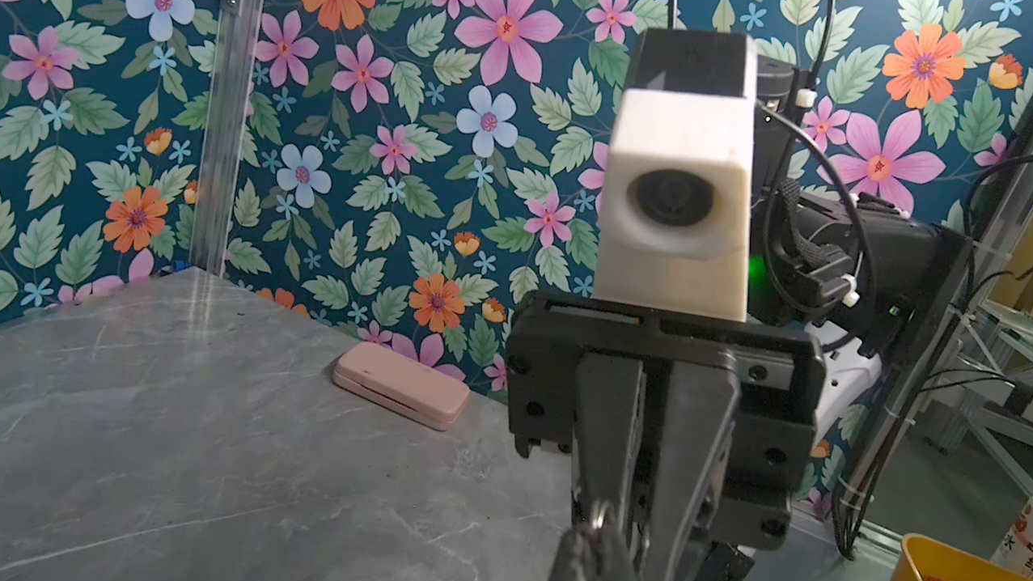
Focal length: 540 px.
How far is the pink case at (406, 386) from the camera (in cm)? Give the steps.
Actual size ~ 16.9 cm
Opposite edges: (340, 357), (462, 412)
Apparent size = sqrt((462 - 340)**2 + (412 - 357)**2) = 134 px
Depth = focal length * actual size / apparent size = 540 * 16.9 / 134 = 68.1 cm
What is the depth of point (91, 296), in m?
0.696
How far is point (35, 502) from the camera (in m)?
0.437
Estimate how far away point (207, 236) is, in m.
0.832
